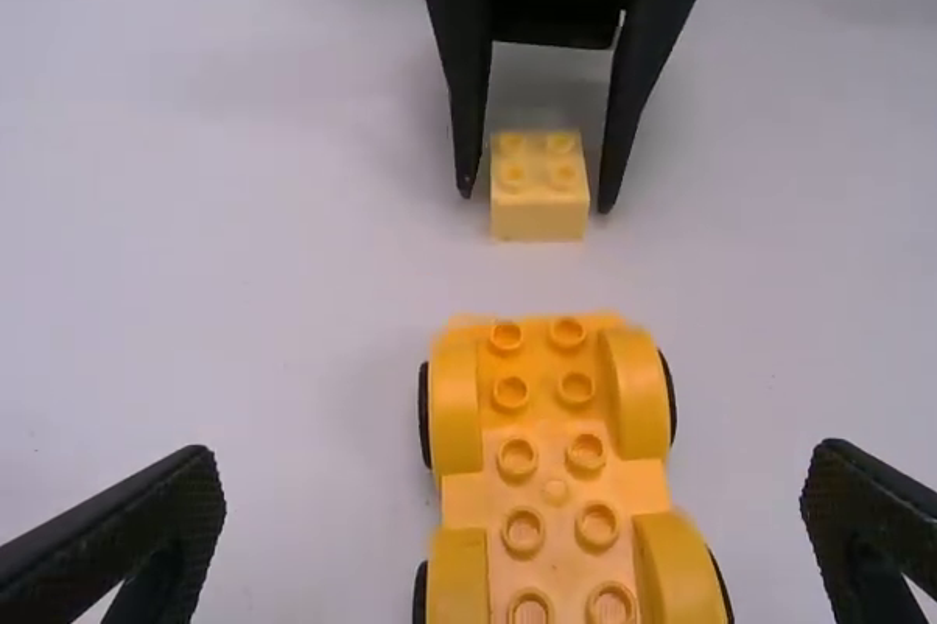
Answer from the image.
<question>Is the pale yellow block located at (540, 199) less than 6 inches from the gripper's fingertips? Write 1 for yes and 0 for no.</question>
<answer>1</answer>
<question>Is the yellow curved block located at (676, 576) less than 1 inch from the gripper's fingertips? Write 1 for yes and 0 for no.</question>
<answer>0</answer>
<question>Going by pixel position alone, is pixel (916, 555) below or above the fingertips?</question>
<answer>below</answer>
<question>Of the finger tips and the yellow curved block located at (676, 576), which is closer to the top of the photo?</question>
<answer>the finger tips</answer>
